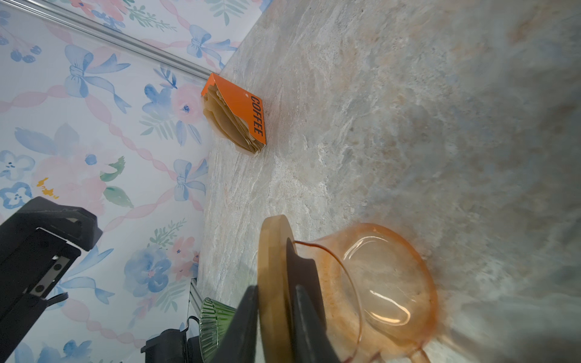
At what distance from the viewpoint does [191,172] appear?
30.42 inches

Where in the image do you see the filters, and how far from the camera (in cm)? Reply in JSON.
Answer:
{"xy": [224, 124], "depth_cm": 39.6}

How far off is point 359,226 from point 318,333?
0.176 m

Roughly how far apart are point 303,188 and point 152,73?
0.725m

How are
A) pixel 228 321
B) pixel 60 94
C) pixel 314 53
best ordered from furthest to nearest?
pixel 60 94 → pixel 228 321 → pixel 314 53

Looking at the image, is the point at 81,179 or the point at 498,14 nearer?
the point at 498,14

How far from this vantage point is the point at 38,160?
0.544 m

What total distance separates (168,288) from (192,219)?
23.1cm

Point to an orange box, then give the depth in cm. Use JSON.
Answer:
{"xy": [248, 106], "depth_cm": 40.1}

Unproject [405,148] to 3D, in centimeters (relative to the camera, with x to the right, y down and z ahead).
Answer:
(12.3, -2.9, 19.2)

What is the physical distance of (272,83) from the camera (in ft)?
1.363

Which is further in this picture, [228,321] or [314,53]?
[228,321]

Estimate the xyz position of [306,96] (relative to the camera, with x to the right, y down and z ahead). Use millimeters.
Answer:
(49, -125, 322)

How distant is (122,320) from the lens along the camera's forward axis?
25.08 inches

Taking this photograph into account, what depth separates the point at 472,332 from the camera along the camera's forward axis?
0.468 feet

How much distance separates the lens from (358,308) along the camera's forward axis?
20.9cm

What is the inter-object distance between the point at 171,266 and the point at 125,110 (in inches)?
20.42

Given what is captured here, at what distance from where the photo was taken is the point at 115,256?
63.2cm

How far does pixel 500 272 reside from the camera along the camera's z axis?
135 millimetres
